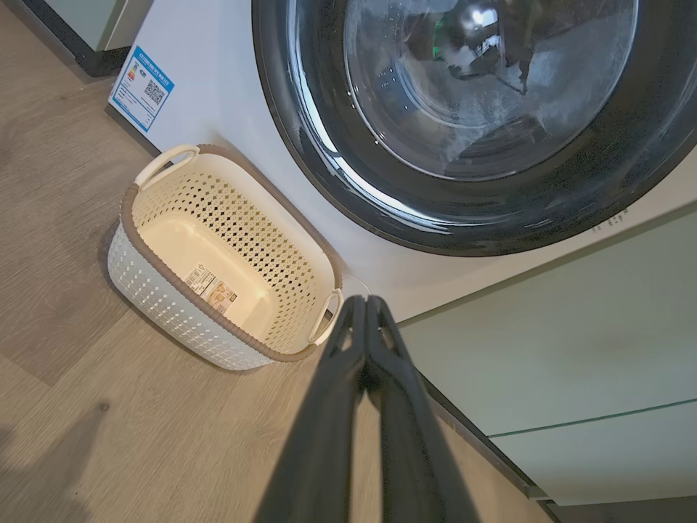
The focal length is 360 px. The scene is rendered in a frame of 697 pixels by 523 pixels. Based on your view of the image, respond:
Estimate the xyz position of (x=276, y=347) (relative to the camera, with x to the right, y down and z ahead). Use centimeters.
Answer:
(-11.2, 13.5, 56.3)

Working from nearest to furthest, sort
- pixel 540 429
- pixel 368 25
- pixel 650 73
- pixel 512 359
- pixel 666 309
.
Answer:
pixel 650 73 → pixel 368 25 → pixel 666 309 → pixel 512 359 → pixel 540 429

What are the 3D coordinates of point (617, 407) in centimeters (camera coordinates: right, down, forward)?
(52.1, 28.4, 65.5)

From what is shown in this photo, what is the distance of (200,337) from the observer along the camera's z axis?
45.4 cm

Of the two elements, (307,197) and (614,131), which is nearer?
(614,131)

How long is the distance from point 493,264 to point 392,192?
196mm

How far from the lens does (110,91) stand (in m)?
0.606

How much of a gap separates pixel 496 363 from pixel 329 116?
53.7 centimetres

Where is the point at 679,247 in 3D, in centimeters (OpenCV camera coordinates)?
(42.7, -1.8, 42.5)

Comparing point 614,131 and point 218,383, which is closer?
point 614,131

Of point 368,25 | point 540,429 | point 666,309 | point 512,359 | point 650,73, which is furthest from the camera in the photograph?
point 540,429

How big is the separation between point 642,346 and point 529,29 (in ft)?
1.696

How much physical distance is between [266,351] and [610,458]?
0.848 m

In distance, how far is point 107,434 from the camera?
0.413 meters

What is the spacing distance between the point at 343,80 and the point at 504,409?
725 millimetres

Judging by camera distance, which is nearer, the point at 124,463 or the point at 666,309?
the point at 124,463

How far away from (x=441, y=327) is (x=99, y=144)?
64.4 centimetres

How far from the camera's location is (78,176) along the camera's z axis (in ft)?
1.689

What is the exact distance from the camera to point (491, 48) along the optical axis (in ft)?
1.231

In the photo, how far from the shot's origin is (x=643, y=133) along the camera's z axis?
336 mm

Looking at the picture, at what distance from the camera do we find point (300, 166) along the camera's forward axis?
485 millimetres

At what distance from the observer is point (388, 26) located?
39.7 centimetres

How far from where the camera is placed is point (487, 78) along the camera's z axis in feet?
1.292
